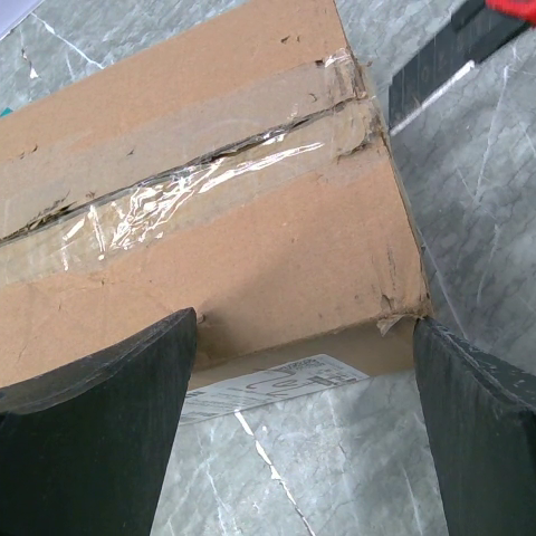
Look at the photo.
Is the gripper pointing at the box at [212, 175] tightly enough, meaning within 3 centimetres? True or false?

false

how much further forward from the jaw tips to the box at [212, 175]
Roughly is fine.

5 centimetres ahead.

